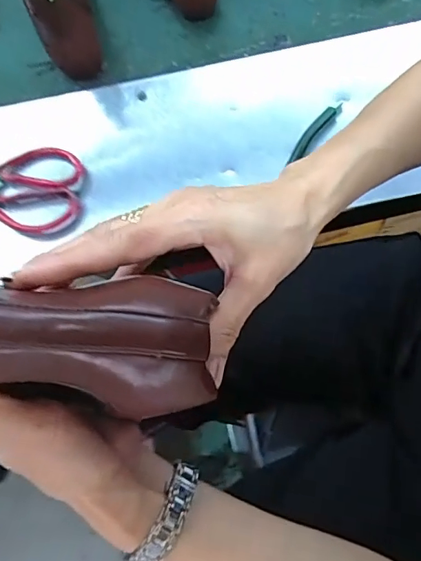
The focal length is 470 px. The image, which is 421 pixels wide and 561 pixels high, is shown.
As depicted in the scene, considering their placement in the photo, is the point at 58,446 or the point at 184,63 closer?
the point at 58,446

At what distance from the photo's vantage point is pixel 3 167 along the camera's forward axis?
0.581 meters

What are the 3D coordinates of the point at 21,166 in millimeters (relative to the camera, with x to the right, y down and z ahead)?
(-217, -139, 580)

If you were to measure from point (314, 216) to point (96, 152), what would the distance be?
0.389 meters

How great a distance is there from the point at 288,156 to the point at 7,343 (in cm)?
41.3

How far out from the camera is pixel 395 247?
509mm

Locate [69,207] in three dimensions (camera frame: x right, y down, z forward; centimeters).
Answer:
(-15.7, -8.8, 56.2)

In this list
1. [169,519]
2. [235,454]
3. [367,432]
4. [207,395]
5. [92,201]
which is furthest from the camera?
[235,454]

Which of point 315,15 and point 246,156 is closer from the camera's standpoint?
point 246,156

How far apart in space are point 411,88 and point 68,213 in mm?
401

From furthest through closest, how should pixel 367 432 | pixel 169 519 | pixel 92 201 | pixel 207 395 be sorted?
pixel 92 201 > pixel 367 432 > pixel 169 519 > pixel 207 395

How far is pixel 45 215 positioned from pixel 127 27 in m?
0.302

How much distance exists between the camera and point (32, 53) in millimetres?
651

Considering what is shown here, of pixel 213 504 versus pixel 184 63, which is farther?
pixel 184 63

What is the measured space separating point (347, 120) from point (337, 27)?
16.7 centimetres

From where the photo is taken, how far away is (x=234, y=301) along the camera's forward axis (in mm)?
247

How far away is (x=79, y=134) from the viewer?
584 mm

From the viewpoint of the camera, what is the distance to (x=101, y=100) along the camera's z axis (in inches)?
23.47

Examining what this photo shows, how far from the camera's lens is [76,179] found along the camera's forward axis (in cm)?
56.3

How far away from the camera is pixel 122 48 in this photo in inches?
25.40

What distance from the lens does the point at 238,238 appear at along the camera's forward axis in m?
0.241

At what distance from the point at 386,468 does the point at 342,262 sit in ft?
0.708

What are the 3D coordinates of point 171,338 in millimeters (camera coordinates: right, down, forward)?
(-15, 24, 216)
